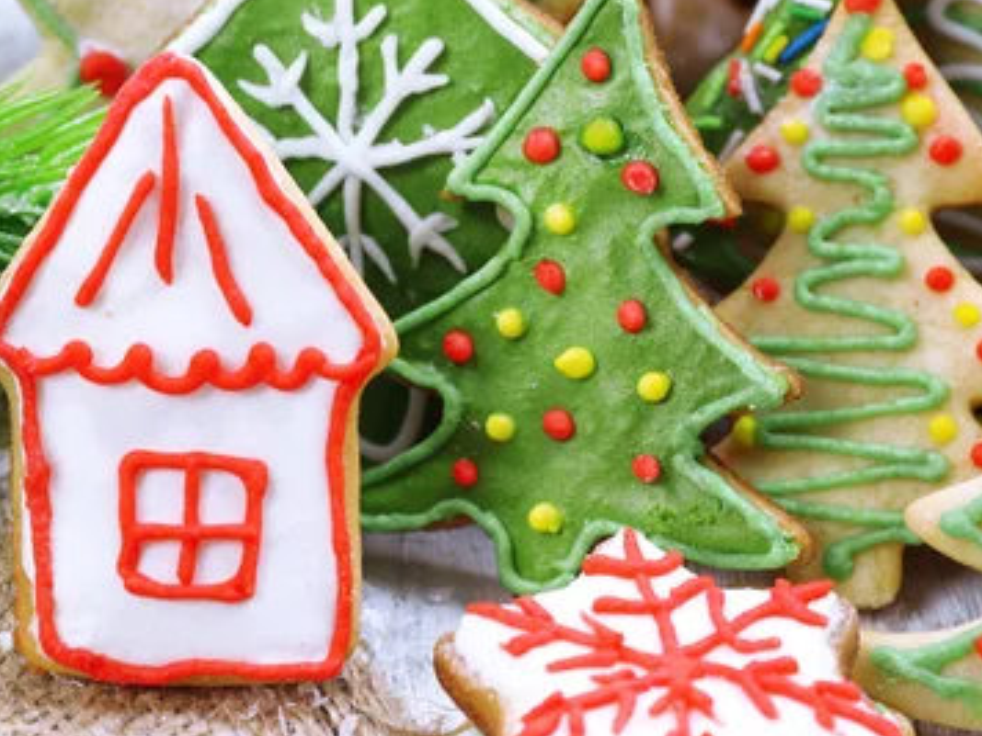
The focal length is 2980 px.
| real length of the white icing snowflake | 44 mm |
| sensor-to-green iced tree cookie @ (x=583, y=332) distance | 412 mm |
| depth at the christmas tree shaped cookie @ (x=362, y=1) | 426 mm |
